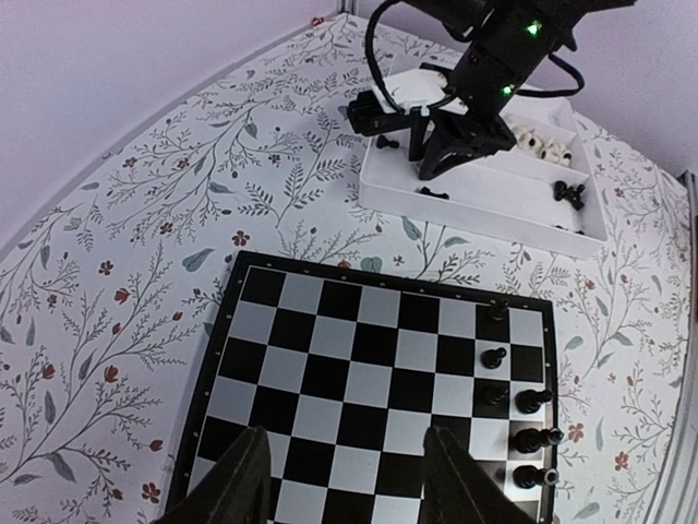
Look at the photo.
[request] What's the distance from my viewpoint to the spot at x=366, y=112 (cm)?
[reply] 28.1 cm.
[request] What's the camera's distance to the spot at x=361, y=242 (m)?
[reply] 0.341 m.
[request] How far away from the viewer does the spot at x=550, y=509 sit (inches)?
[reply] 8.2 in.
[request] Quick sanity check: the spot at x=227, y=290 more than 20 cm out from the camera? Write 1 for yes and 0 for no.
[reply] 1
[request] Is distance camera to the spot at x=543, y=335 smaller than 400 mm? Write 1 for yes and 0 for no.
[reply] 1
